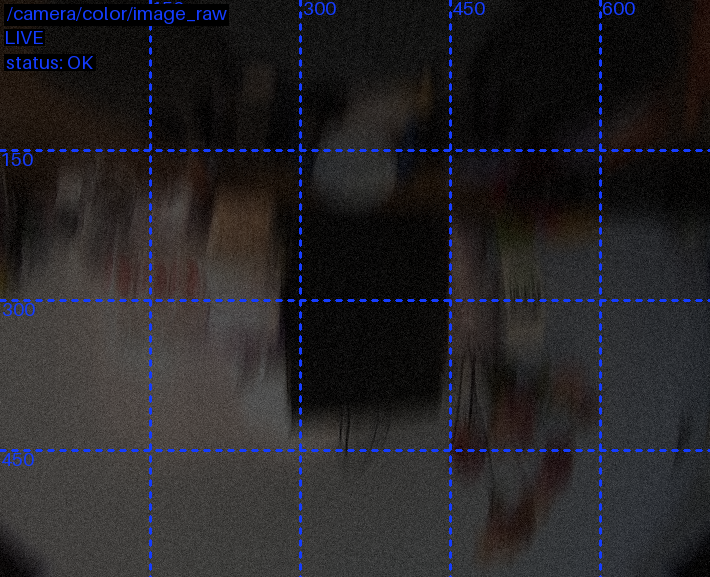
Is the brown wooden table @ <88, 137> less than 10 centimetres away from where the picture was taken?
no
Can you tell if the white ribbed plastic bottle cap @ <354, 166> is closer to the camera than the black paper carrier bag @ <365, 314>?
yes
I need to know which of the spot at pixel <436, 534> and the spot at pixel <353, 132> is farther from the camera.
spot at pixel <436, 534>
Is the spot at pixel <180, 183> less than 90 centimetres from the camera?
yes
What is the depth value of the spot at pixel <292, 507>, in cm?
46.6
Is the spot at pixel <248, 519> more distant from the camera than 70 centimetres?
no
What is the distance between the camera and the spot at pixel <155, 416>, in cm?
44.7
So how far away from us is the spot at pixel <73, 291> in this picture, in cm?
44.7
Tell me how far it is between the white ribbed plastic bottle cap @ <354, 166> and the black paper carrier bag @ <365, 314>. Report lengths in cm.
36.7
